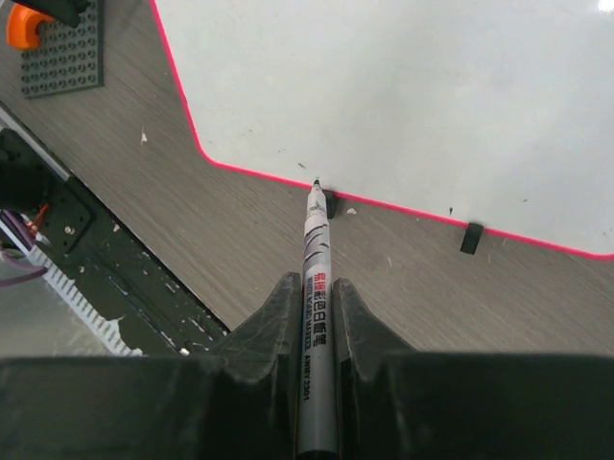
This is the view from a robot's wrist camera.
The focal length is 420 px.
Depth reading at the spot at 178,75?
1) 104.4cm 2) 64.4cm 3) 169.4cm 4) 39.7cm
4)
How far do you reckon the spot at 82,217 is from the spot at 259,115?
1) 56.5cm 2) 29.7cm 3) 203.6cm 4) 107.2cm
2)
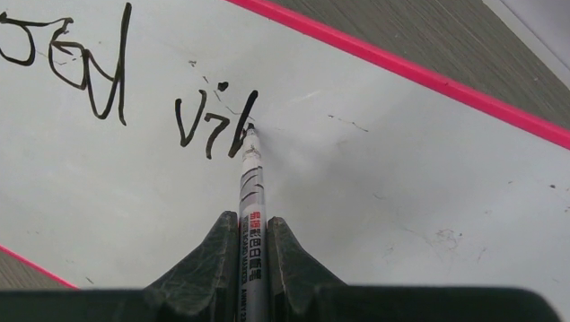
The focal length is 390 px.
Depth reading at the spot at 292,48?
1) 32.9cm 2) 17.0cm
2)
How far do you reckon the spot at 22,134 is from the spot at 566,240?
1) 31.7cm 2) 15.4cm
1)
